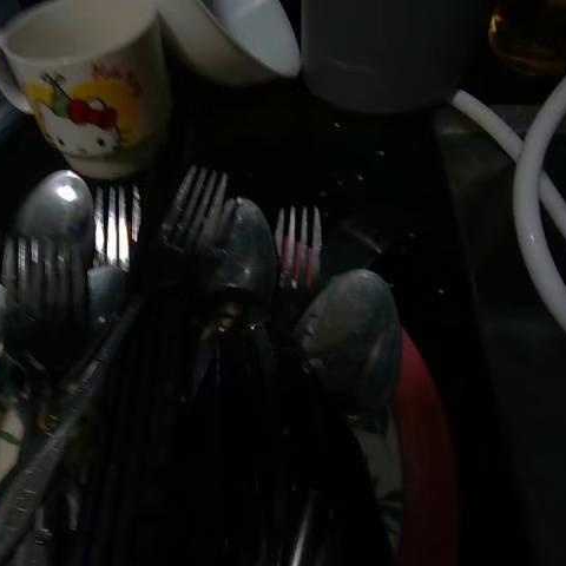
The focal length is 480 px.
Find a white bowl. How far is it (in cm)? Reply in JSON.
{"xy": [221, 44], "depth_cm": 27.0}
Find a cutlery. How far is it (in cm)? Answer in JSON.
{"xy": [184, 236], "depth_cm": 21.5}
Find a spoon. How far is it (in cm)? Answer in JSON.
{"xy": [347, 333], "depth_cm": 18.1}
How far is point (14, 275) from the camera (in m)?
0.21
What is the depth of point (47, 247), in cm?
21.4
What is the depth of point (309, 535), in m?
0.06
